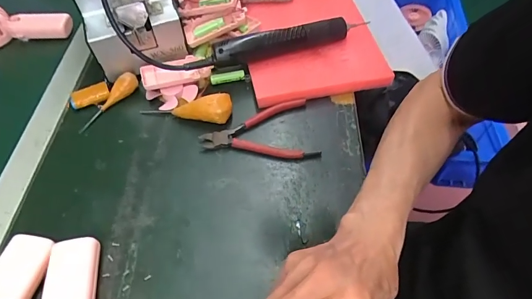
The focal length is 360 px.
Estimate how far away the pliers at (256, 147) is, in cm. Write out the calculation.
Opposite edges: (199, 136), (305, 104)
Real size across the line of sight ≈ 14.3 cm
Apparent size = √((305 − 199)² + (136 − 104)²) = 111 px
Distance from the camera = focal length × real size ÷ apparent size = 360 × 14.3 ÷ 111 = 46.4 cm
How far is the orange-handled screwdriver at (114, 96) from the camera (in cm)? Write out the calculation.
Opposite edges: (136, 75), (79, 132)
Real size across the line of sight ≈ 11.4 cm
Apparent size = √((136 − 79)² + (132 − 75)²) = 81 px
Distance from the camera = focal length × real size ÷ apparent size = 360 × 11.4 ÷ 81 = 50.7 cm
